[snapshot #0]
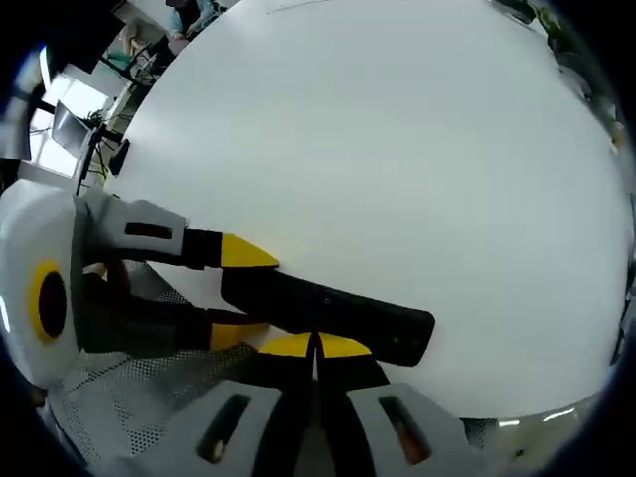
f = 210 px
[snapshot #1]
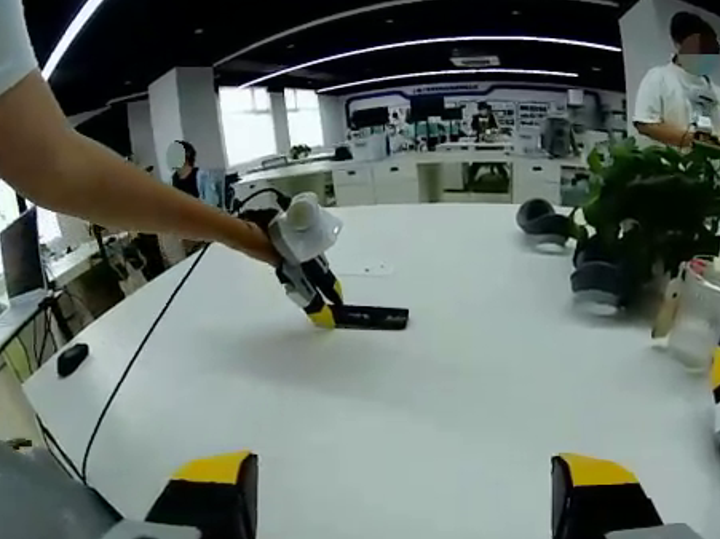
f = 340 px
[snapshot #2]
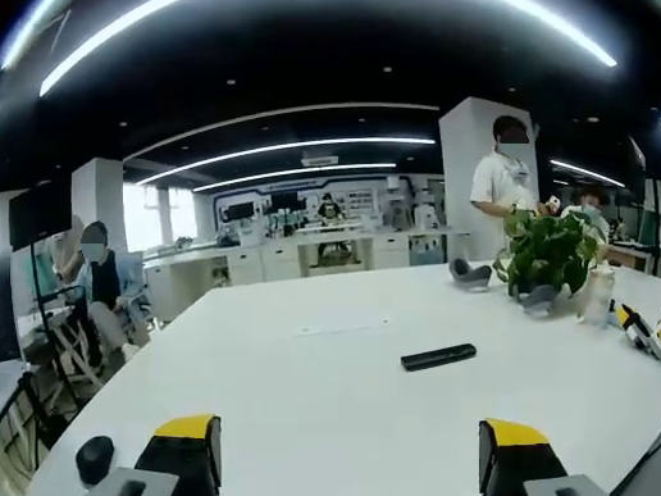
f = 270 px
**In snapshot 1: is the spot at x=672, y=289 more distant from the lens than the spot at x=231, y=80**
No

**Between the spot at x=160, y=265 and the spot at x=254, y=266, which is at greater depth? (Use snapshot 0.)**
The spot at x=160, y=265

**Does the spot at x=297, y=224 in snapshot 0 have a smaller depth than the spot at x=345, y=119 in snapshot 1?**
Yes

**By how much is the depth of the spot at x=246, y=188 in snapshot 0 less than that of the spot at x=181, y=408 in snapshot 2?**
17.4 centimeters

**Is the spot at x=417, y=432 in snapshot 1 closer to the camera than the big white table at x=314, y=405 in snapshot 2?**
Yes

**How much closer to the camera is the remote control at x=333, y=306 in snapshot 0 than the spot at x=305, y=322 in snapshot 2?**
57.7 centimeters

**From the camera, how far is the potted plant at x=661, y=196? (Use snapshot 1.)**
33.9 centimeters

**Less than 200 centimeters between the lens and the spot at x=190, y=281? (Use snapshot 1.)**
Yes

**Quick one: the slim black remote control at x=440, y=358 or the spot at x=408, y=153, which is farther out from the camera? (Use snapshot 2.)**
The spot at x=408, y=153

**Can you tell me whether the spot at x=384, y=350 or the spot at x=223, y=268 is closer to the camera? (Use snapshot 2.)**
The spot at x=384, y=350

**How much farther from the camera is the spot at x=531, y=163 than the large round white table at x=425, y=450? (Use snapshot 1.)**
189.7 centimeters

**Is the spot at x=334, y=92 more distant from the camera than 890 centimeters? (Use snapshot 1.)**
No

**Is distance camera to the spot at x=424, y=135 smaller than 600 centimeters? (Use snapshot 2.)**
Yes

